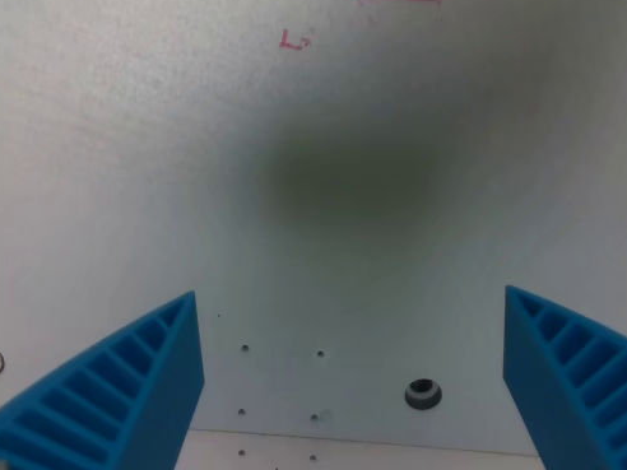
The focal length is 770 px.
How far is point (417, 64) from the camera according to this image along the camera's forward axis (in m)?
0.32

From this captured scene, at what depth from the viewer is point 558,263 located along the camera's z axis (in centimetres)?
35.3

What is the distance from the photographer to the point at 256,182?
1.128 ft

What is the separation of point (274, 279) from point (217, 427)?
0.291 ft

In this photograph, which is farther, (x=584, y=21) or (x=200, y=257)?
(x=200, y=257)

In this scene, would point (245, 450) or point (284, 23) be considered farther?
point (245, 450)

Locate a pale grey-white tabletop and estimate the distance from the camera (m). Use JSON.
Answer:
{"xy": [124, 157], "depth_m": 0.341}

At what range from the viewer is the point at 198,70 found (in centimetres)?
32.6

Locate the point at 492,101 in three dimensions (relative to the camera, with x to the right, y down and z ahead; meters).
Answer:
(0.076, -0.057, 0.326)

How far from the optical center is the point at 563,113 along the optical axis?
12.87 inches

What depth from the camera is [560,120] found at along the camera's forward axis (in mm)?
328

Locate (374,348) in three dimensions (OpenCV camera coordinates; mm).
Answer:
(30, 55, 373)

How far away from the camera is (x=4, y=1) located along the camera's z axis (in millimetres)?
317

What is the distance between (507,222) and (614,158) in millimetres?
53

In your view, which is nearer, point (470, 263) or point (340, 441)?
point (470, 263)

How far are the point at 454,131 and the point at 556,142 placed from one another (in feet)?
0.15

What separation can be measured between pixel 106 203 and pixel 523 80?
18.9 centimetres

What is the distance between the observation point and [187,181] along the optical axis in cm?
34.5
